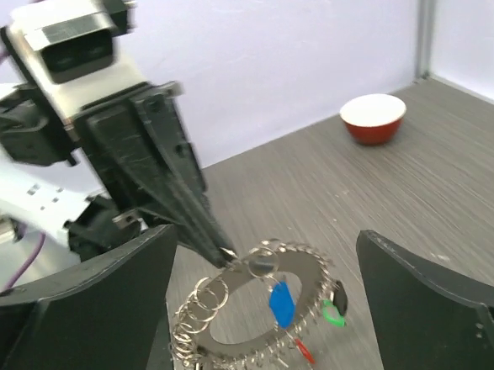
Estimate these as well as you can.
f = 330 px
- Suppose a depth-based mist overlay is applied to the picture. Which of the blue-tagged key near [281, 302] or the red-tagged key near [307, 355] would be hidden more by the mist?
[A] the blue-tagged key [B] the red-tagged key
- [B] the red-tagged key
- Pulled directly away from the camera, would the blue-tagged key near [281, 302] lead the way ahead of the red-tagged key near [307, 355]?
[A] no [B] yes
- [A] no
